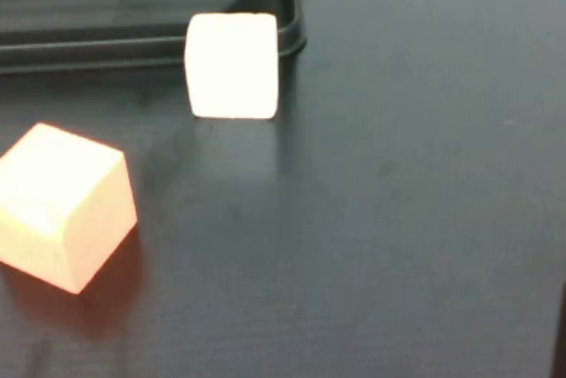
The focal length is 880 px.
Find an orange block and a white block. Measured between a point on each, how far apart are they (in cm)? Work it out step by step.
Orange block: at (56, 203), depth ≈ 29.8 cm
White block: at (231, 56), depth ≈ 37.0 cm
Offset across the image ≈ 7.7 cm
Depth offset = 37.0 - 29.8 = 7.2 cm
Total distance = sqrt(offset across the image^2 + depth offset^2) = sqrt(7.7^2 + 7.2^2) = 10.5 cm
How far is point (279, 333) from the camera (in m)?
0.306
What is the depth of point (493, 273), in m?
0.325
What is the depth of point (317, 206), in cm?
34.9
